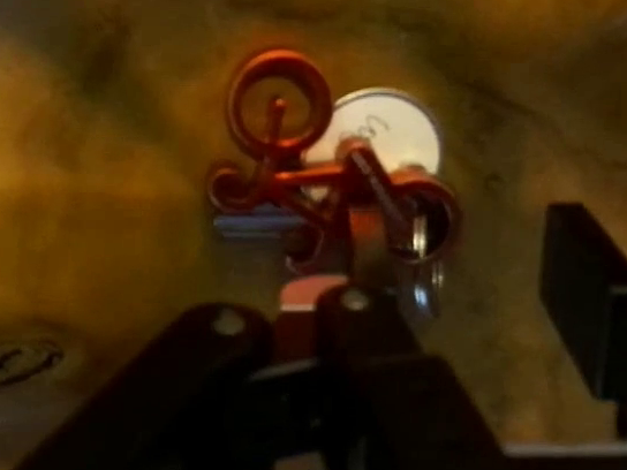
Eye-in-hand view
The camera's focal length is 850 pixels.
Give the pixel coordinates of a small red bicycle-shaped trinket. Write "absent" for anything that's not in the picture.
=> <308, 176>
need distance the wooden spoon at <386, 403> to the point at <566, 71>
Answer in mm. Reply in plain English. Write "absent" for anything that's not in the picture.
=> absent
Report the depth value at the point at <153, 71>. Answer in mm. Reply in plain English.
=> Roughly 159 millimeters.
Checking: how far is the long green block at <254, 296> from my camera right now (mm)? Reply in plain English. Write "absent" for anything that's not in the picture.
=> absent
